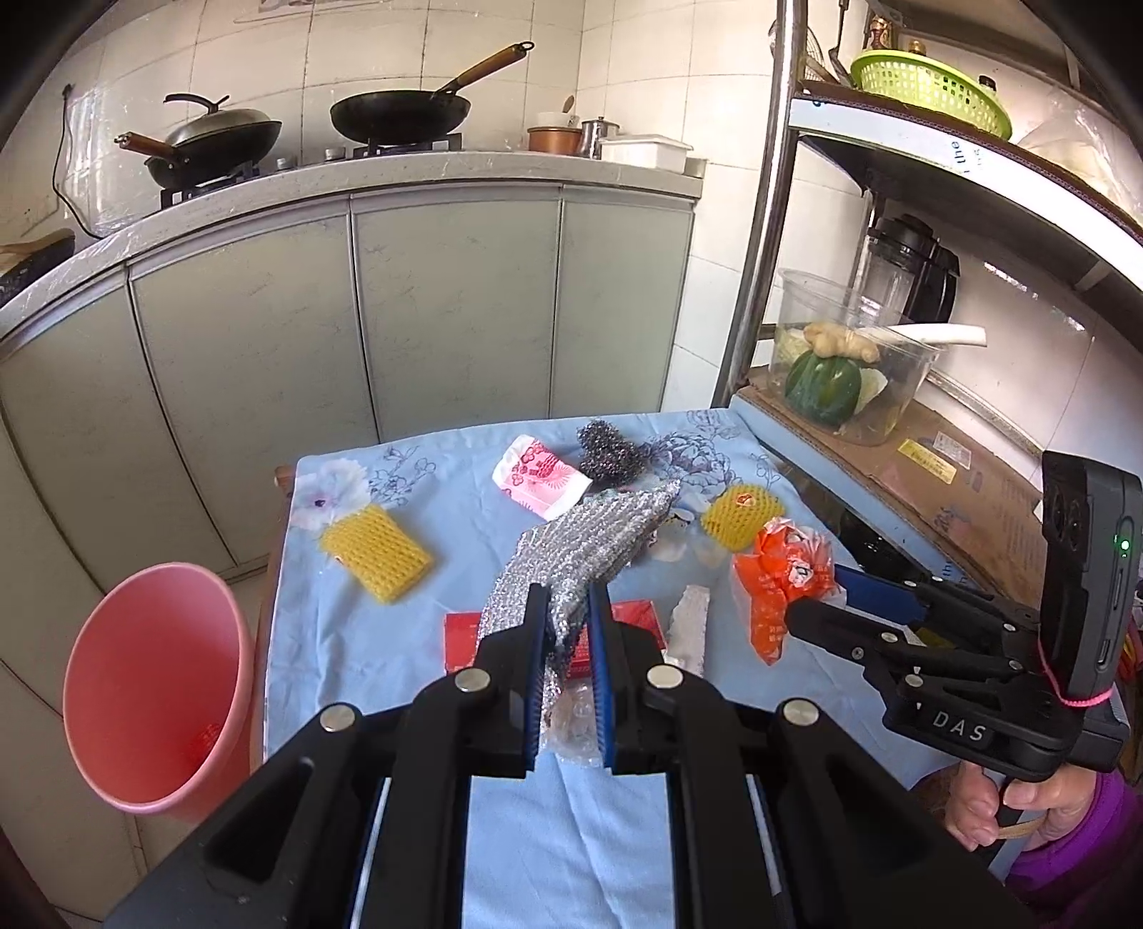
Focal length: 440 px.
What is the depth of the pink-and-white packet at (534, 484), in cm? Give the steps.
Physical size ~ 5.2 cm
Edges: (520, 504), (556, 456)
Size in pixels = sqrt((556 - 520)**2 + (504 - 456)**2) = 60 px
Depth = focal length * physical size / size in pixels = 440 * 5.2 / 60 = 38.1 cm
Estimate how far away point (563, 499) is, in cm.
35.8
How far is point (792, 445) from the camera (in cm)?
47.9
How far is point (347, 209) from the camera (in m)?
0.526
